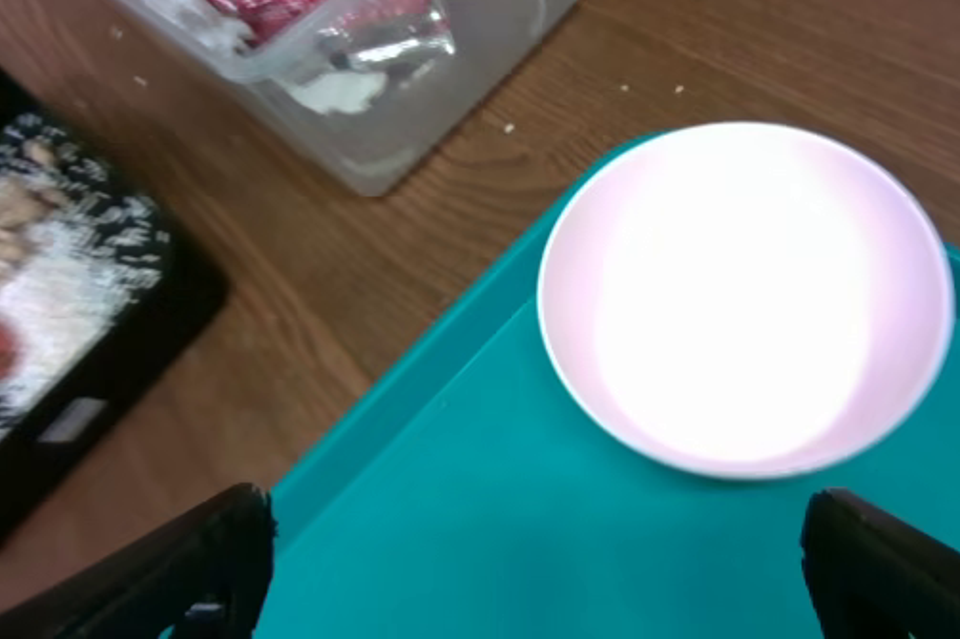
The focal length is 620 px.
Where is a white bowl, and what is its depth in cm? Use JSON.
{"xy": [743, 296], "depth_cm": 22.0}
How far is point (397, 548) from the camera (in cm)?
22.4
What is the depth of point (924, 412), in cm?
20.3
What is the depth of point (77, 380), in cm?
25.6
